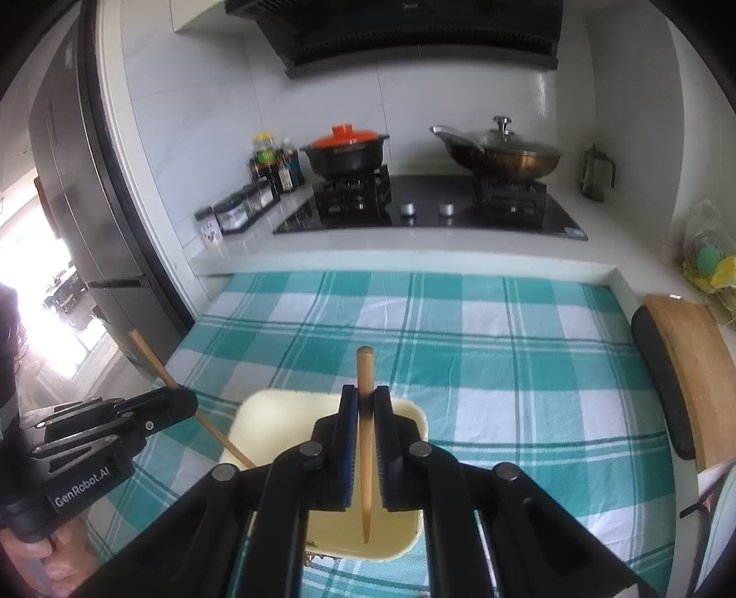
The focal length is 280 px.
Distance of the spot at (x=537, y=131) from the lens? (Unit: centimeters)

67.9 cm

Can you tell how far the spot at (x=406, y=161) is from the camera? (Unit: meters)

0.908 m

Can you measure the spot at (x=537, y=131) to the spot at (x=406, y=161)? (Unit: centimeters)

50.8 cm

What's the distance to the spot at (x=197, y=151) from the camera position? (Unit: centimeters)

62.7 cm

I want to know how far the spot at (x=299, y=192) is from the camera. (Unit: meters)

0.937 m

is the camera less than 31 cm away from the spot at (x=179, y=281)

no

